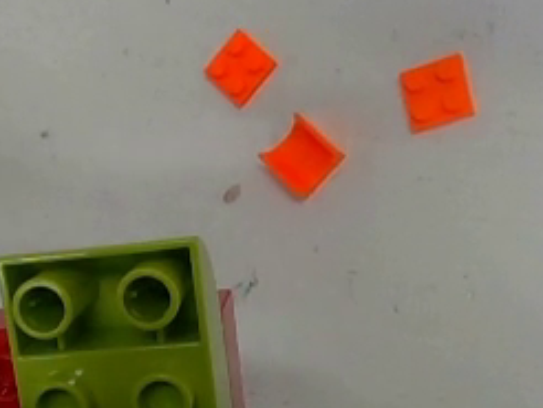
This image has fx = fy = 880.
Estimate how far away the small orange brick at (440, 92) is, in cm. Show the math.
True size ~ 1.6 cm
Opposite edges: (404, 102), (468, 85)
Apparent size = sqrt((468 - 404)**2 + (102 - 85)**2) = 66 px
Depth = focal length * true size / apparent size = 880 * 1.6 / 66 = 21.3 cm
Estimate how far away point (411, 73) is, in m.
0.224
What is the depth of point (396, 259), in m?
0.227
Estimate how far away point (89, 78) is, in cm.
27.4
